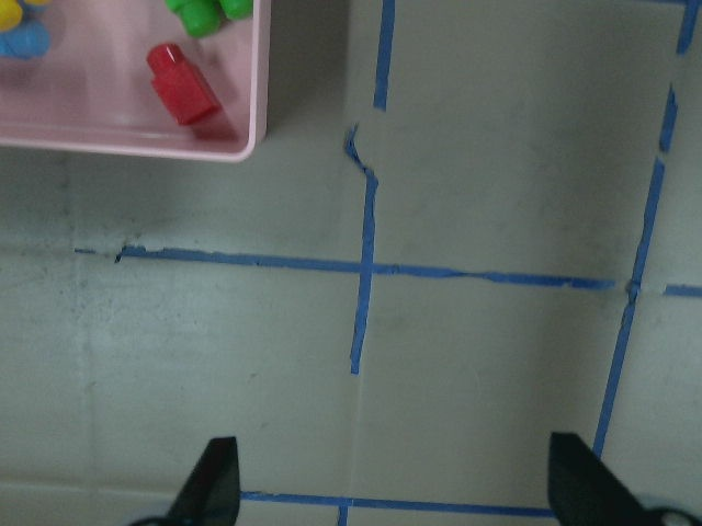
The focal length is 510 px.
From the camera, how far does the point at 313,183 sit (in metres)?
0.425

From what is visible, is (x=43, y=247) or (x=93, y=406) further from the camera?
(x=93, y=406)

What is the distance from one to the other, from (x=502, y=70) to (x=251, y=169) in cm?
21.7

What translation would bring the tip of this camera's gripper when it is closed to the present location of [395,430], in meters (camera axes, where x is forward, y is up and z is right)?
(0.322, -0.100, 0.028)

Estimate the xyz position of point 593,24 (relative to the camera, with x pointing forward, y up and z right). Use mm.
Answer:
(397, 186, 188)

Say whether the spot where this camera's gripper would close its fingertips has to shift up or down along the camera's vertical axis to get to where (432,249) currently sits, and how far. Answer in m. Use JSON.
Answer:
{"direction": "up", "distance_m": 0.069}

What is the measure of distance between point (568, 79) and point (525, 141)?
5.7 cm

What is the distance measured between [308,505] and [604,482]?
1.446 ft

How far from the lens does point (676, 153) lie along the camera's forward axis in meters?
0.423

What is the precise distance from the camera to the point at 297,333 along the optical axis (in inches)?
18.00

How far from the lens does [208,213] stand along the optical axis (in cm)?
43.0

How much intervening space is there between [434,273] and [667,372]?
240 mm

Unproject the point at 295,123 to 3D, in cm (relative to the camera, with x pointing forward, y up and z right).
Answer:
(41.3, 11.3, -4.7)

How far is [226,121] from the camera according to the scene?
0.410m

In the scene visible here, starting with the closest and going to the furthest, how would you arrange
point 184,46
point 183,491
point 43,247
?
point 183,491, point 184,46, point 43,247

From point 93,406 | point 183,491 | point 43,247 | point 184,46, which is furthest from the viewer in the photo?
point 93,406

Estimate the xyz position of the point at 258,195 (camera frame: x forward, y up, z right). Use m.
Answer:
(0.427, 0.056, -0.079)

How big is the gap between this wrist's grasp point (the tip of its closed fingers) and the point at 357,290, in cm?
29.0

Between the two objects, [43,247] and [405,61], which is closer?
[405,61]

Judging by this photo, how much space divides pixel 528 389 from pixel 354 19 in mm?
355

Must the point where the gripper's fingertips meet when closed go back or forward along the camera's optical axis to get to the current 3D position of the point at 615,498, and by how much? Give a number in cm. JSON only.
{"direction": "back", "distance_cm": 4.9}

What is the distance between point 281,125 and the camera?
16.29 inches

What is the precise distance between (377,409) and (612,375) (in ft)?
0.720

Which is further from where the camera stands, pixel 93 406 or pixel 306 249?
pixel 93 406

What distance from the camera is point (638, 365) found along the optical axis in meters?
0.469

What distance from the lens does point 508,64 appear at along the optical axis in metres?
0.403

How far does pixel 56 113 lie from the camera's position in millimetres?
407
